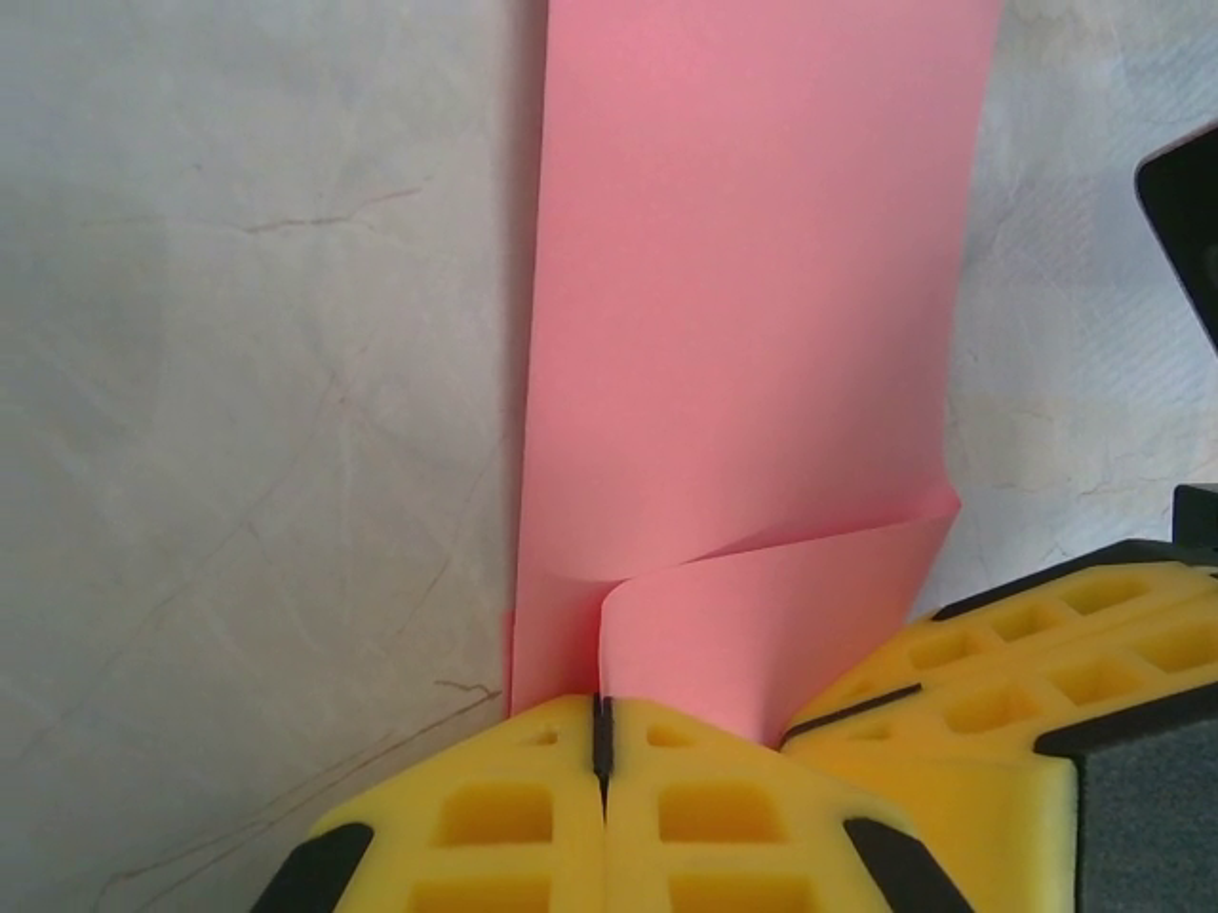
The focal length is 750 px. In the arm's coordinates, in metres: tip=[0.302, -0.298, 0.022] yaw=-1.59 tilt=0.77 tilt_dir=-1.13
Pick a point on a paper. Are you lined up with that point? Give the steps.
Paper: pixel (750, 227)
Spot straight below the gripper: (584, 730)
Error right in the image ≈ 0.026 m
Error up in the image ≈ 0.064 m
Image right, in the arm's axes = (cos(yaw), sin(yaw)) = (cos(-1.59), sin(-1.59)) = (-0.019, -1.000)
Image up, in the arm's axes = (-sin(yaw), cos(yaw)) = (1.000, -0.019)
Move = error right × image right + error up × image up = 0.026 × (-0.019, -1.000) + 0.064 × (1.000, -0.019) = (0.064, -0.027) m
Goal = tip + move = (0.302, -0.298) + (0.064, -0.027) = (0.366, -0.325) m
Distance to move = √(0.064² + (-0.027)²) = 0.069 m
Lined up (within 0.02 m)? 0.069 ≥ 0.02, so no
